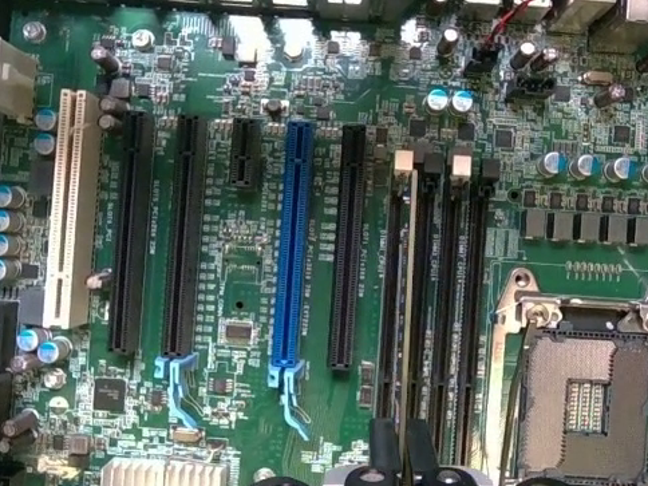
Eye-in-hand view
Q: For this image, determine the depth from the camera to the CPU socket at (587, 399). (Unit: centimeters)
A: 19.7
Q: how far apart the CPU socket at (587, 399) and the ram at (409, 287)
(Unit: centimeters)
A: 8.2
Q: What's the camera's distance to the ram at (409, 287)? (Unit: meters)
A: 0.198
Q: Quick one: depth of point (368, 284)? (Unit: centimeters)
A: 20.3
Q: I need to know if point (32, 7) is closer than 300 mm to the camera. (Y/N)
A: Y
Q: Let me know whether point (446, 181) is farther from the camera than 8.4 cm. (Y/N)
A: Y
